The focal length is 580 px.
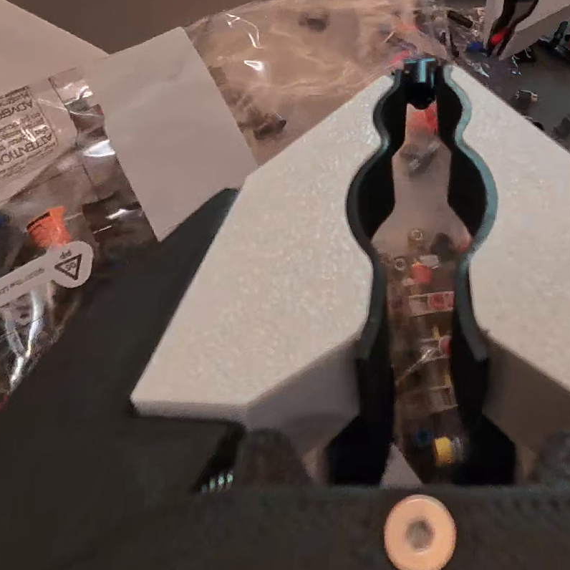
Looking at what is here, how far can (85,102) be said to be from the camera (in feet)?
0.755

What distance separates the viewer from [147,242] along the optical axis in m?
0.221

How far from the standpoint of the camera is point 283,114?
25.7 centimetres

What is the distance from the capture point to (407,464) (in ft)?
0.605

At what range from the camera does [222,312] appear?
8.1 cm

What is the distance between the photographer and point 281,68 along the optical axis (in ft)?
0.857

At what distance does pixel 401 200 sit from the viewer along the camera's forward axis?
10.59 inches
